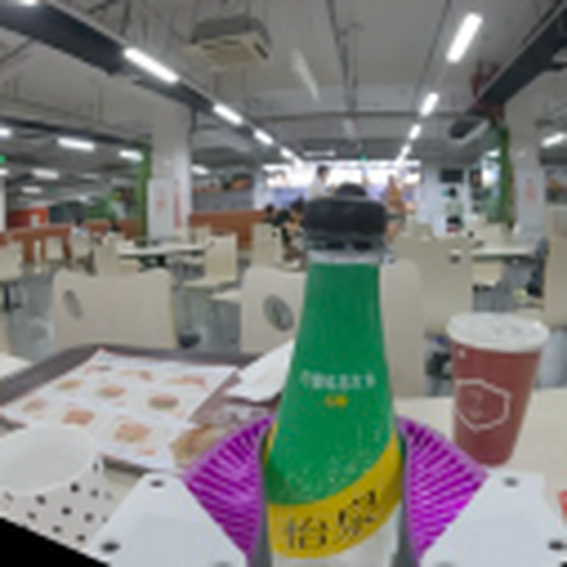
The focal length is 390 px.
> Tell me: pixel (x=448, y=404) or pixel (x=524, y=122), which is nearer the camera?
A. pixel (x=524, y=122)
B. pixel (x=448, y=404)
B
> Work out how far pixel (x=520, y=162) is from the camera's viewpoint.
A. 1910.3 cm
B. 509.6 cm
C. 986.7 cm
B
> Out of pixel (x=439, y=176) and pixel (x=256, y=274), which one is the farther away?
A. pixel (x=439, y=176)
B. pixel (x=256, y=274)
A
